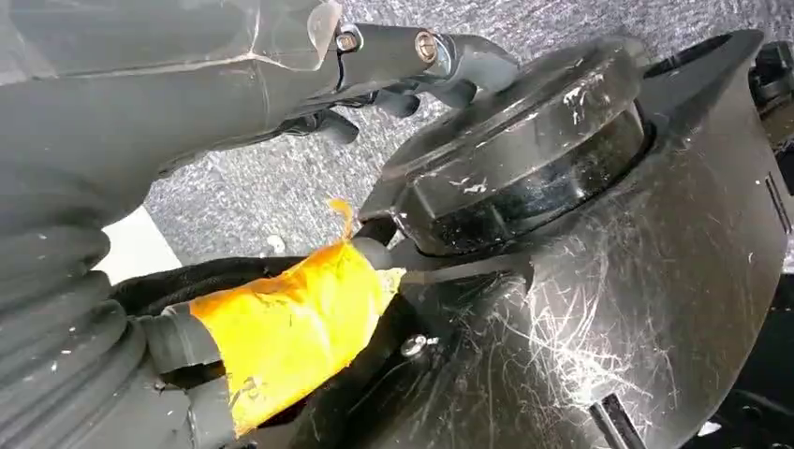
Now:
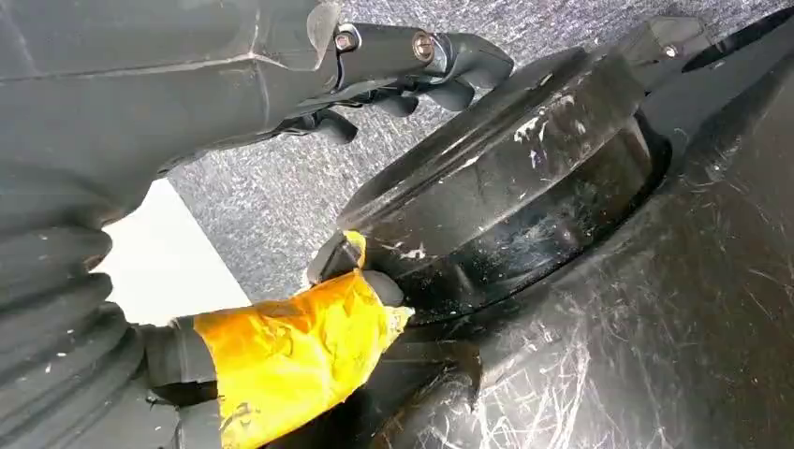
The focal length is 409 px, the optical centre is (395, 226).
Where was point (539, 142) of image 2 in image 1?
[580, 106]
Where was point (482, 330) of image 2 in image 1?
[531, 244]
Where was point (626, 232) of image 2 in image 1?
[633, 177]
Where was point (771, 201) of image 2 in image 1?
[719, 168]
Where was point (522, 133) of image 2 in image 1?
[569, 98]
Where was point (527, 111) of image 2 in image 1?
[570, 83]
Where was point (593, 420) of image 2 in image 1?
[607, 310]
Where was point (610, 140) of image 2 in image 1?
[621, 112]
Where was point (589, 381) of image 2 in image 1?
[607, 281]
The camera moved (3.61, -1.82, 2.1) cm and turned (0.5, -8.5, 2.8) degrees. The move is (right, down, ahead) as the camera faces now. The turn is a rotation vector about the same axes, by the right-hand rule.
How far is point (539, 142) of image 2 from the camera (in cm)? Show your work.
Same point in image 1: (580, 106)
Lens distortion: small
With the camera's turn undone = (580, 106) rotated by (-0.5, 8.5, -2.8) degrees = (652, 89)
Shift in x = 652 − 539 = 113 px
Pixels from centre = 652 − 395 = 257 px
Depth = (focal length × move right − pixels from centre × move ahead) / shift = (409 × 3.61 − 257 × 2.1) / 113 = (1476.49 − 539.7) / 113 = 936.79 / 113 = 8.3 cm
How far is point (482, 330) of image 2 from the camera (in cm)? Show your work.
Same point in image 1: (531, 244)
Lens distortion: small
With the camera's turn undone = (531, 244) rotated by (-0.5, 8.5, -2.8) degrees = (603, 240)
Shift in x = 603 − 482 = 121 px
Pixels from centre = 603 − 395 = 208 px
Depth = (focal length × move right − pixels from centre × move ahead) / shift = (409 × 3.61 − 208 × 2.1) / 121 = (1476.49 − 436.8) / 121 = 1039.69 / 121 = 8.6 cm
